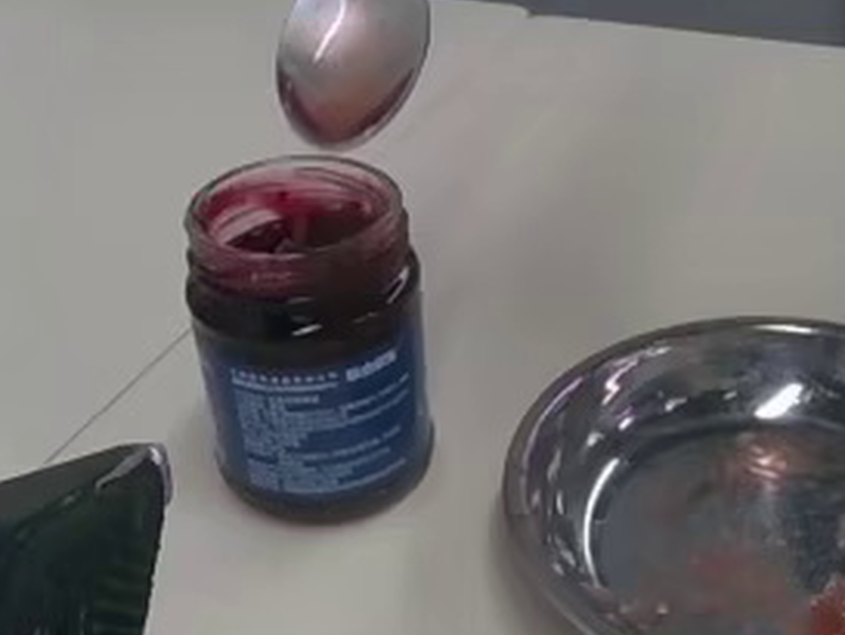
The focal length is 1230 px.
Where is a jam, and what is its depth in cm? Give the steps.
Location: (292, 435)
Endpoints: (293, 158), (321, 519)
Size in pixels = √((321 - 293)² + (519 - 158)²) = 362 px
Physical size ≈ 9.0 cm
Distance from the camera = focal length · physical size / size in pixels = 1230 · 9.0 / 362 = 30.6 cm
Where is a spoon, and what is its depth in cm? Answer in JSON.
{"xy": [354, 32], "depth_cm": 22.5}
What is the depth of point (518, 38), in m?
0.581
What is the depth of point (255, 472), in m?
0.300
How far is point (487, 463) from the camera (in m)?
0.328
